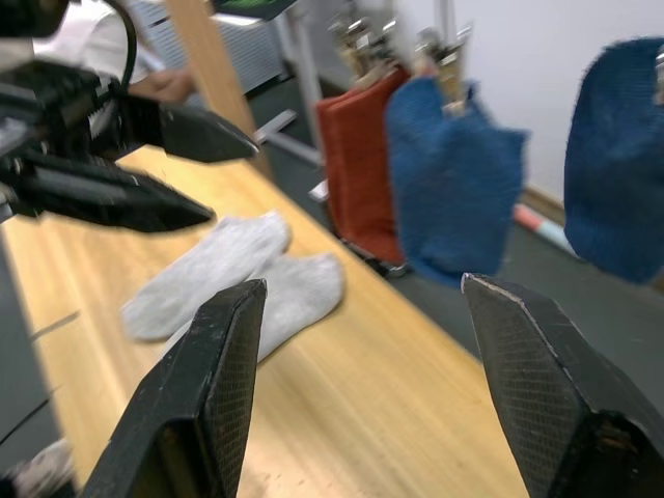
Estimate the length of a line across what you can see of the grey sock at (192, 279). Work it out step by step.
Physical size ≈ 19.1 cm
Endpoints: (126, 330), (279, 215)
Size in pixels = sqrt((279 - 126)^2 + (330 - 215)^2) = 191 px
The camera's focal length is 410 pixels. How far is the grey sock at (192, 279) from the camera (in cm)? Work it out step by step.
Depth = focal length * physical size / size in pixels = 410 * 19.1 / 191 = 41.0 cm
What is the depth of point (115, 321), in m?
0.415
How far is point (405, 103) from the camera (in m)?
0.276
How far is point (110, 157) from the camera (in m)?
0.214
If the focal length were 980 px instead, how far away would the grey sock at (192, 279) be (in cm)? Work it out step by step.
Depth = focal length * physical size / size in pixels = 980 * 19.1 / 191 = 98.0 cm
